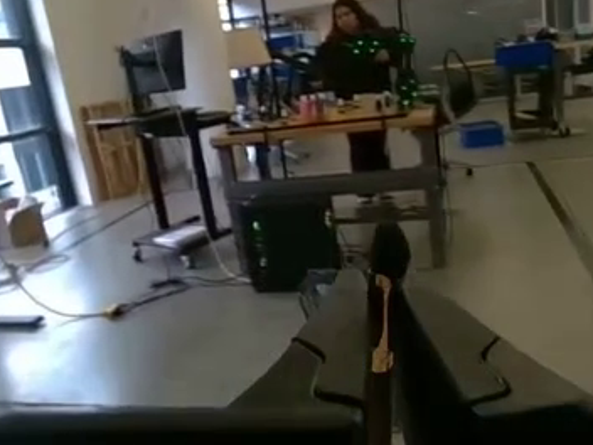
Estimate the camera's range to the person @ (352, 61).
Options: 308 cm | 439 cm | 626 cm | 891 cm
308 cm
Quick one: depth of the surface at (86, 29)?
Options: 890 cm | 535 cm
535 cm
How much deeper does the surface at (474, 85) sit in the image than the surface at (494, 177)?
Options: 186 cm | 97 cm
97 cm
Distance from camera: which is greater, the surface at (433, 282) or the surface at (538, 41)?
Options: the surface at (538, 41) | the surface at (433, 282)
the surface at (538, 41)
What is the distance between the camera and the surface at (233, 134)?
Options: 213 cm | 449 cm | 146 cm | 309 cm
309 cm
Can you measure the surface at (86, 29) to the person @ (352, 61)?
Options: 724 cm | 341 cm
341 cm
